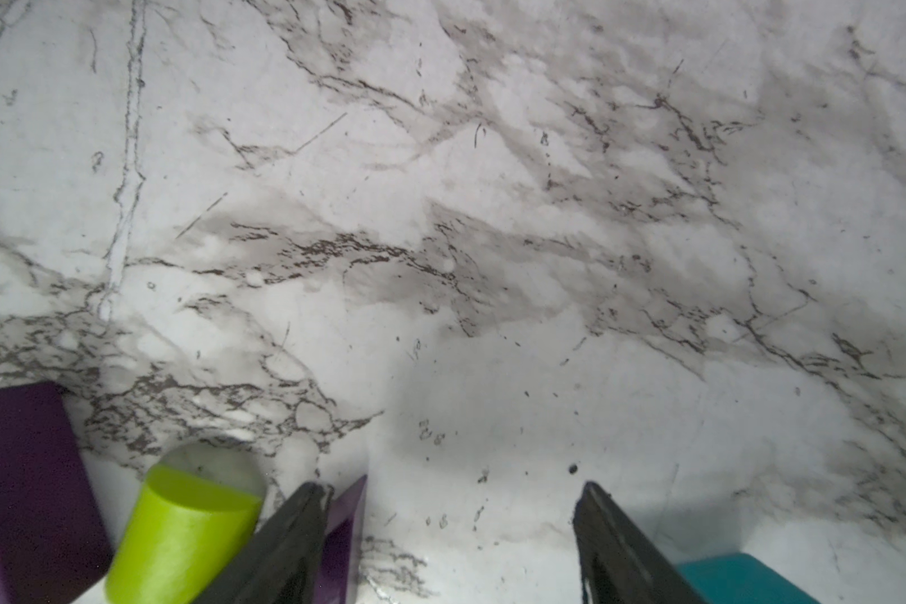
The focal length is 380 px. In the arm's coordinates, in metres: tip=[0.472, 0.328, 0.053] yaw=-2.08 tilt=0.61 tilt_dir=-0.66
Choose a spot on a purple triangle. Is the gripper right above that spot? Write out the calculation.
Purple triangle: pixel (344, 540)
Where the gripper would land: (447, 473)
Error right in the image: about -0.030 m
Error up in the image: about -0.010 m
Image right, in the arm's axes = (cos(yaw), sin(yaw)) = (cos(-2.08), sin(-2.08)) = (-0.487, -0.873)
Image up, in the arm's axes = (-sin(yaw), cos(yaw)) = (0.873, -0.487)
Move = error right * image right + error up * image up = -0.030 * (-0.487, -0.873) + (-0.010) * (0.873, -0.487) = (0.006, 0.031) m
Target = tip + move = (0.472, 0.328) + (0.006, 0.031) = (0.478, 0.359) m
Length of the move = sqrt(0.006^2 + 0.031^2) = 0.032 m
Lined up (within 0.02 m)? 0.032 >= 0.02, so no
